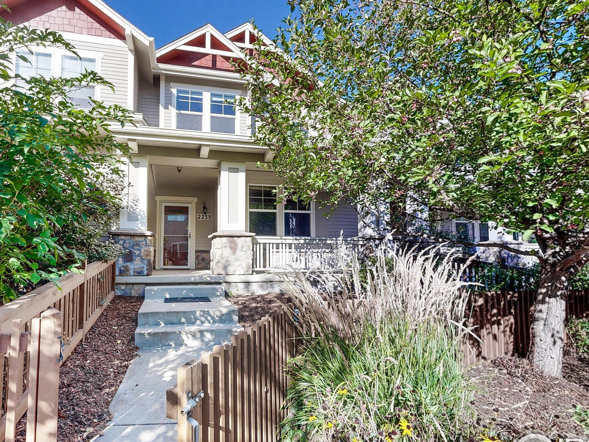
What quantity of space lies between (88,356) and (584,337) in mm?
5651

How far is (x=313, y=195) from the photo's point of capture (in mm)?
4565

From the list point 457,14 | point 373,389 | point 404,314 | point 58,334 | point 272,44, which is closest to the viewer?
point 58,334

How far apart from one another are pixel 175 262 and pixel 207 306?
5371 millimetres

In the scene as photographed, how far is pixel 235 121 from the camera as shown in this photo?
7.97m

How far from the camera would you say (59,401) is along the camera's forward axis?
1956mm

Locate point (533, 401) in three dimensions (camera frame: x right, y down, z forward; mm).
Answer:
(1938, 1533, 2821)

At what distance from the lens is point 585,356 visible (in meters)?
3.82

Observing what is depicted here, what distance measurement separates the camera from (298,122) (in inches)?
167

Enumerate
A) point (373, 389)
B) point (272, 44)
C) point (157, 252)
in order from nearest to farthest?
point (373, 389) < point (272, 44) < point (157, 252)

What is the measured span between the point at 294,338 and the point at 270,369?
504 millimetres

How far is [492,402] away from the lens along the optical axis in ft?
8.25

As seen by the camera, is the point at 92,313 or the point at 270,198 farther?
the point at 270,198

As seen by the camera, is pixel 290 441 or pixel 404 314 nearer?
pixel 290 441

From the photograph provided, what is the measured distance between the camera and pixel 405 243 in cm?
571

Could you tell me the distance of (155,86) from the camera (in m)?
7.51

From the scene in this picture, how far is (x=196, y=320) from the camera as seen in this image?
3790mm

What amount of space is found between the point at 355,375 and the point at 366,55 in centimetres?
367

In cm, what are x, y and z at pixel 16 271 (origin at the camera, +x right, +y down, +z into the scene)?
(-206, 37, 178)

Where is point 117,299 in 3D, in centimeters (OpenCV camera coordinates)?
(-339, 149, 492)

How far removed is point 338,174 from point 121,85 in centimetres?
598

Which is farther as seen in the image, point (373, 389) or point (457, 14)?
point (457, 14)

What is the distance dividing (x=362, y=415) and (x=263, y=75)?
4.64 meters
